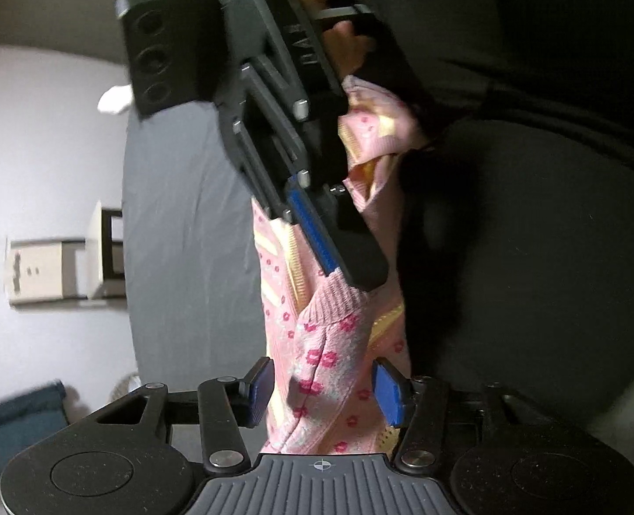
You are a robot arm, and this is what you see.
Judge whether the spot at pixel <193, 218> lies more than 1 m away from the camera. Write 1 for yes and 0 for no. 0
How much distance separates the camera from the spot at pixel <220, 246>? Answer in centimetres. The spot at pixel <220, 246> sits about 51.9 cm away.
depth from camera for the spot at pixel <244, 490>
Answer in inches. Somewhere near 1.9 in.
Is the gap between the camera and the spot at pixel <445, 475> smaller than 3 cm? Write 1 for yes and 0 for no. 0
